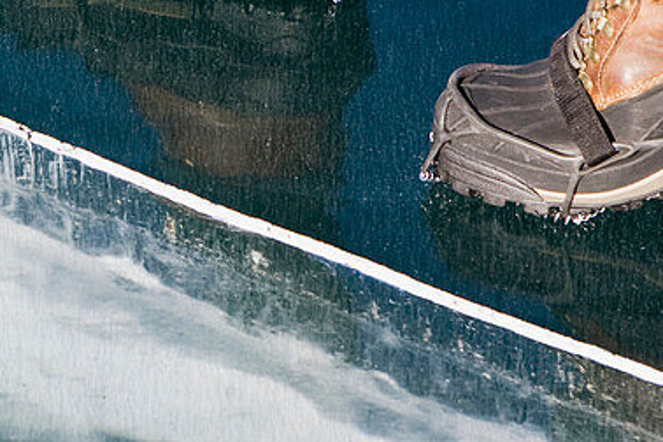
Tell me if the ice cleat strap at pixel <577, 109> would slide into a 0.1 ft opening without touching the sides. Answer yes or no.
Yes
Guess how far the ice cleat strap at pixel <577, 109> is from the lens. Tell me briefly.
Around 4.9 ft.
